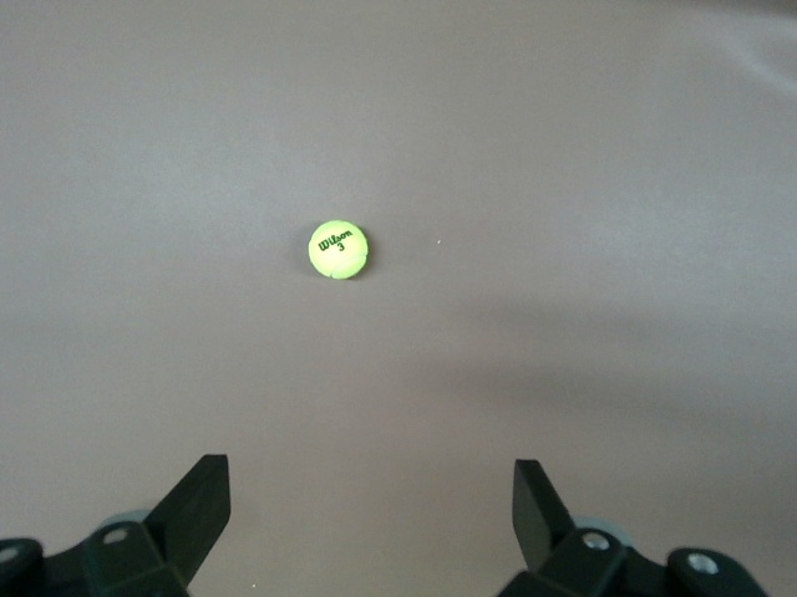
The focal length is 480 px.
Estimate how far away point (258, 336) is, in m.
0.62
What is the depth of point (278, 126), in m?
0.59
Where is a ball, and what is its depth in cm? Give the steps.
Pixel: (339, 245)
Edges: (338, 220), (338, 279)
Size in the image = 279 - 220 = 59 px
True size ≈ 6.8 cm
Depth = focal length × true size / size in the image = 480 × 6.8 / 59 = 55.3 cm
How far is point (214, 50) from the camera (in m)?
0.58
